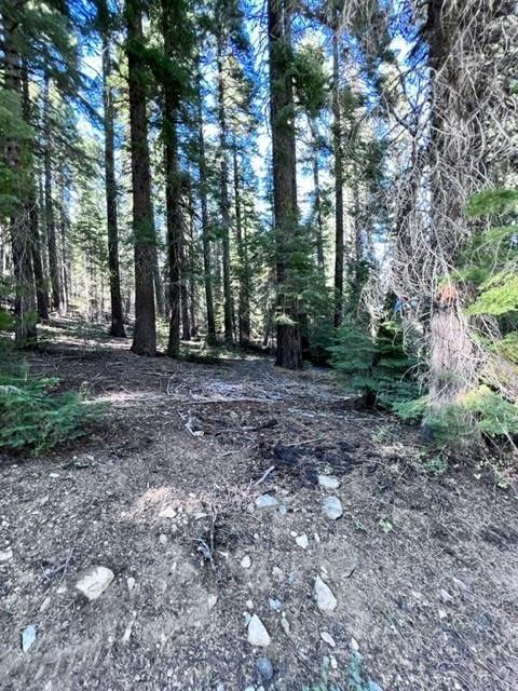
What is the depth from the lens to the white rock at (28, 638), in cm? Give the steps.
Edge pixels: (27, 626), (27, 651)
True span across the view ~ 11.5 cm
Span in the image = 651 - 626 = 25 px
Focal length ~ 350 px
Depth = focal length * true span / span in the image = 350 * 11.5 / 25 = 161.0 cm
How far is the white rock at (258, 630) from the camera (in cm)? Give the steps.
Edge pixels: (250, 617), (266, 647)
True span across the view ~ 17.1 cm
Span in the image = sqrt((266 - 250)**2 + (647 - 617)**2) = 34 px
Depth = focal length * true span / span in the image = 350 * 17.1 / 34 = 176.0 cm
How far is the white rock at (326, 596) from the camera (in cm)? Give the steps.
Edge pixels: (315, 579), (333, 611)
True span across the view ~ 20.8 cm
Span in the image = sqrt((333 - 315)**2 + (611 - 579)**2) = 37 px
Depth = focal length * true span / span in the image = 350 * 20.8 / 37 = 196.8 cm
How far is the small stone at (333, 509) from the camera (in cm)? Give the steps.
Edge pixels: (332, 495), (332, 520)
True span across the view ~ 18.0 cm
Span in the image = 520 - 495 = 25 px
Depth = focal length * true span / span in the image = 350 * 18.0 / 25 = 252.0 cm
